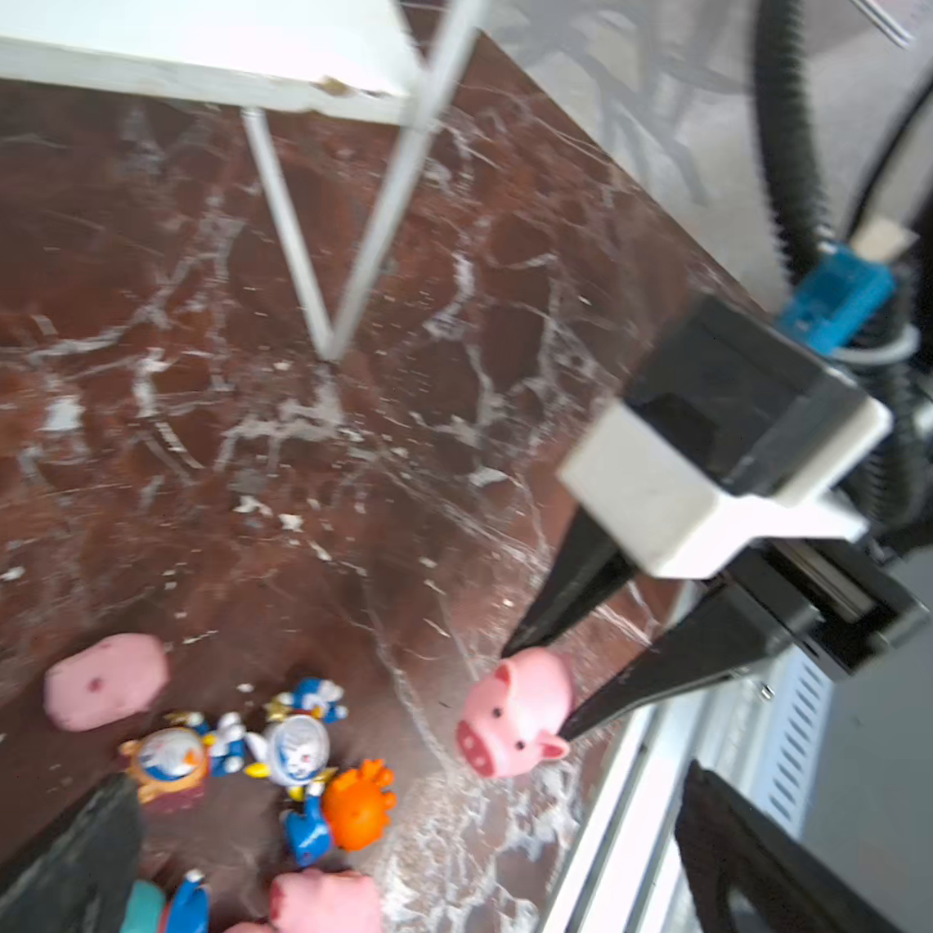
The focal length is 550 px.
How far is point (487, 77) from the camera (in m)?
0.551
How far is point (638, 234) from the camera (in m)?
0.541
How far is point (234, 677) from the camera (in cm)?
26.4
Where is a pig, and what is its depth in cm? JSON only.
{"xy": [516, 713], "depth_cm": 17.4}
